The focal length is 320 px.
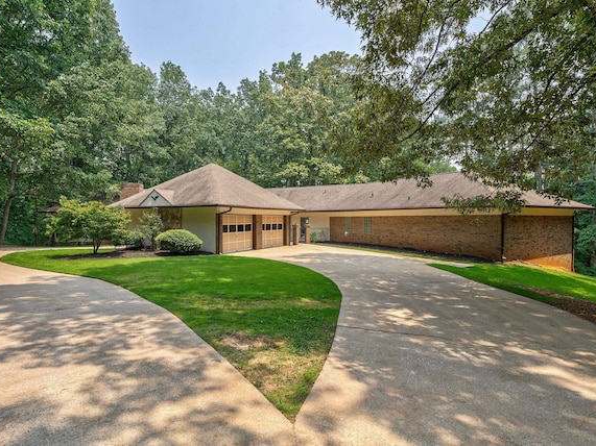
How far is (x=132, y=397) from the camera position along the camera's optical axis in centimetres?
314

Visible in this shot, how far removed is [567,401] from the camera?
11.3 feet

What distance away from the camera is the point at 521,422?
9.92 feet

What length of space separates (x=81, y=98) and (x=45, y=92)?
1.71 metres

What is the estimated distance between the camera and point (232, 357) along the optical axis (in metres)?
4.14

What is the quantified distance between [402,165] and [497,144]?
9.24ft

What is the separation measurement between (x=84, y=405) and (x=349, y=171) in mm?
7880

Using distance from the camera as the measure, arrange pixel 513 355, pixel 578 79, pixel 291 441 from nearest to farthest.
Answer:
pixel 291 441
pixel 513 355
pixel 578 79

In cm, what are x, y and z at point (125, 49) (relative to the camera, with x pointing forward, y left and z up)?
(2818, 1551, 1561)

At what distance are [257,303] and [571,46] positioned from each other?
9145 mm

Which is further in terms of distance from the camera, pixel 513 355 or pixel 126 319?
pixel 126 319

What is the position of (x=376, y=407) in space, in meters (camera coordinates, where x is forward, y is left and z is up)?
(3.15, -0.76, -1.82)

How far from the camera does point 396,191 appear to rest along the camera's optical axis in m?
23.3

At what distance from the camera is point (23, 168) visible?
74.3ft

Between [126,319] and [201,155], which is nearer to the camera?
[126,319]

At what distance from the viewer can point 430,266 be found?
14192mm

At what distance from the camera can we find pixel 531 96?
318 inches

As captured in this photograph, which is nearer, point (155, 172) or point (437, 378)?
point (437, 378)

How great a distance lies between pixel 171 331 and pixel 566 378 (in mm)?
5404

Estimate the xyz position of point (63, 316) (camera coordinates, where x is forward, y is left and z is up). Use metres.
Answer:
(5.74, 4.33, -1.72)

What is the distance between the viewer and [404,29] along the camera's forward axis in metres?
6.44

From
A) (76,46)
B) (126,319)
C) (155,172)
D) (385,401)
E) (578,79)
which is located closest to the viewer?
(385,401)

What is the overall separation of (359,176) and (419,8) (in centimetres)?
2662
